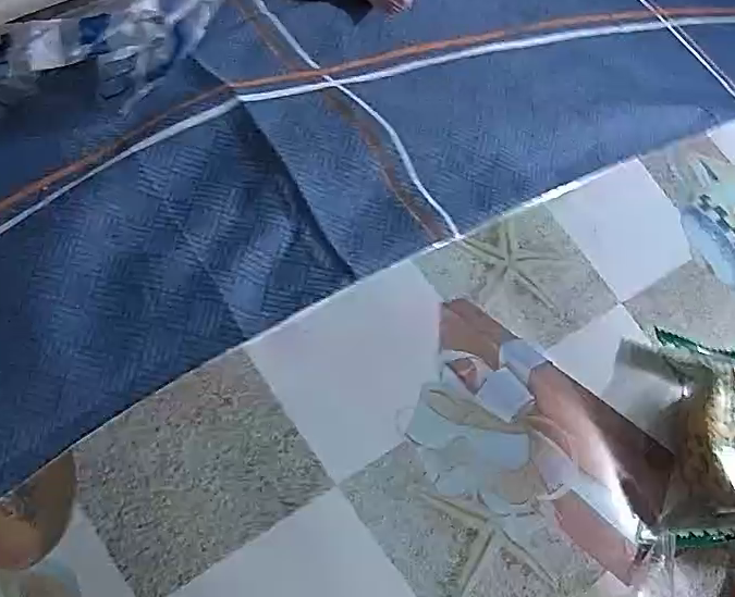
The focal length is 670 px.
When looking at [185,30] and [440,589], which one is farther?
[185,30]

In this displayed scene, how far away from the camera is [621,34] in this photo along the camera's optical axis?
1.062ft

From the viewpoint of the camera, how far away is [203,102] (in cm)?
23.4

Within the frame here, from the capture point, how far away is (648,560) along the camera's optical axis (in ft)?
0.60

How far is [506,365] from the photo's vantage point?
0.20 m

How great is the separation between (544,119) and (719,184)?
0.292 feet

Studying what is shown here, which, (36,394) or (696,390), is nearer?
(36,394)

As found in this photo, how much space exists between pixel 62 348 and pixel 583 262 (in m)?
0.17

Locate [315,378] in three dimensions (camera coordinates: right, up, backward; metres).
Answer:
(-0.015, -0.023, -0.189)

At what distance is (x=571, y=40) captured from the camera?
307 mm

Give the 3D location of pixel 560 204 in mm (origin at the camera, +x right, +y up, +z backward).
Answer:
(71, 38, -245)

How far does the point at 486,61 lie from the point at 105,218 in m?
0.17

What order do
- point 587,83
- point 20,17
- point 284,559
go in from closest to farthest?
point 284,559, point 20,17, point 587,83

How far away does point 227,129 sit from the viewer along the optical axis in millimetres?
229

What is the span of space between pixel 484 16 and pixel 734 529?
0.808ft

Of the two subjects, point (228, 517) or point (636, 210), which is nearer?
point (228, 517)

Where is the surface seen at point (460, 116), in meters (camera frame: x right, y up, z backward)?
(0.035, 0.073, -0.257)

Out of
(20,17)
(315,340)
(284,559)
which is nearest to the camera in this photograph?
(284,559)

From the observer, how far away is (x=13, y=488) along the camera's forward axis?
6.19 inches

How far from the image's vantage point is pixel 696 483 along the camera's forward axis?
193 mm

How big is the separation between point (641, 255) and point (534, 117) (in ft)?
0.24

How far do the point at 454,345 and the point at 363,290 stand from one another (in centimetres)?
3.3

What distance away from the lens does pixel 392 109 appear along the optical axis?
251 millimetres
